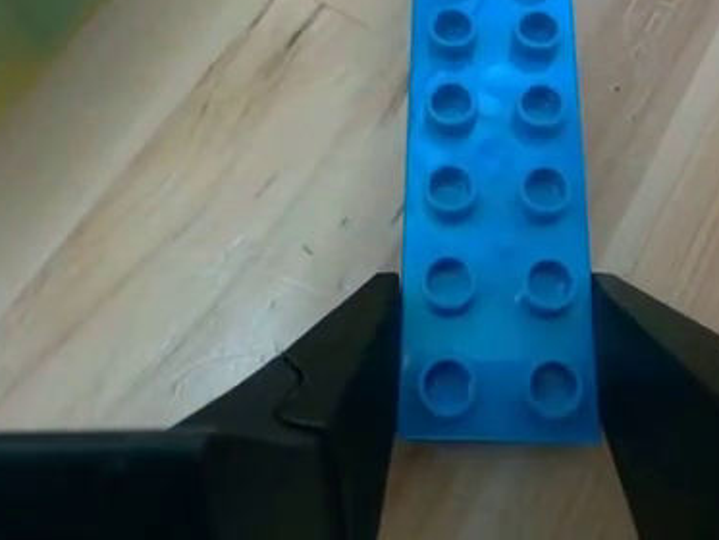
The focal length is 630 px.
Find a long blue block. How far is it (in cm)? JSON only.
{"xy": [500, 350], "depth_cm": 9.4}
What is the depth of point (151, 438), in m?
0.035
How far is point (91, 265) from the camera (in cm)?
10.7
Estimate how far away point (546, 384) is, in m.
0.092
